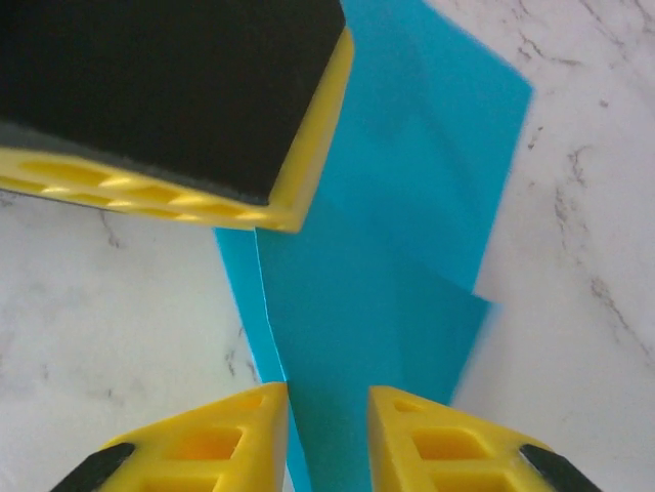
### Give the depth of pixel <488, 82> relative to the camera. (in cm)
Approximately 16 cm.

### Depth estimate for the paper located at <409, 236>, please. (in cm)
Approximately 13 cm.

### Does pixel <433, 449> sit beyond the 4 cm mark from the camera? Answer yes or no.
Yes.

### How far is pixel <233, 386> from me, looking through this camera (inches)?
Approximately 5 in.

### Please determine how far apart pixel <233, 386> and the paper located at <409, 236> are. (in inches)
Approximately 3 in.

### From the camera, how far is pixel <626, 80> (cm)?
Approximately 18 cm.

